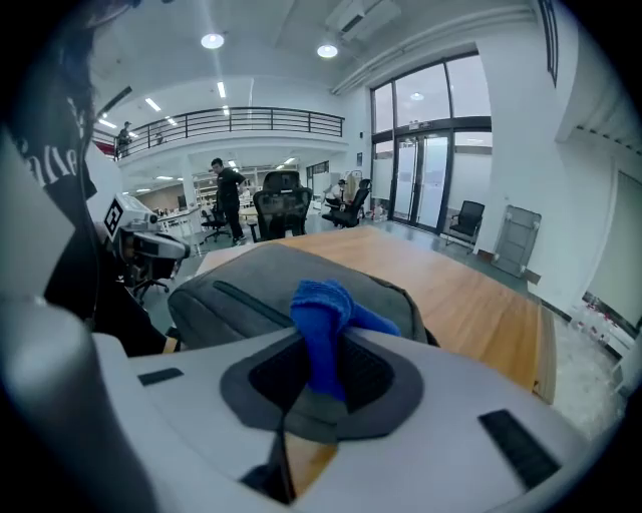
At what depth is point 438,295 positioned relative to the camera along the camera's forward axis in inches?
14.50

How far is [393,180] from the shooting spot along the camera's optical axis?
4.026 metres

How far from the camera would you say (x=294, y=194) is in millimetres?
1232

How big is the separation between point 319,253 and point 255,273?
432 mm

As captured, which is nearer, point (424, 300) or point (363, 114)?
point (424, 300)

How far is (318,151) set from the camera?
17.338 ft

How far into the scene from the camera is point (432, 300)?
1.163ft

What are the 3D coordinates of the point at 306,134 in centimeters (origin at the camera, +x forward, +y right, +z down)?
(433.1, -51.8, -393.6)

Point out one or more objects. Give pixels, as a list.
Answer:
- bunched bright blue cloth (323, 310)

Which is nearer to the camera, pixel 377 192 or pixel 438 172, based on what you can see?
pixel 438 172

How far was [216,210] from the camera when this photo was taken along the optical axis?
3.113 m

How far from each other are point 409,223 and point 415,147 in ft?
6.888

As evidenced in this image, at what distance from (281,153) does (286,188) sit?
5368 millimetres

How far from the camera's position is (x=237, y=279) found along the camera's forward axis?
0.202 meters

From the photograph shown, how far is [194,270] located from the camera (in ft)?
6.722

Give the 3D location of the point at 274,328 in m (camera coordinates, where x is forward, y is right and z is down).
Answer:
(0.153, -0.053, 0.085)

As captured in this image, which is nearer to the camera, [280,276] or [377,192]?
[280,276]

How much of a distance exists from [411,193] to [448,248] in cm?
187.5
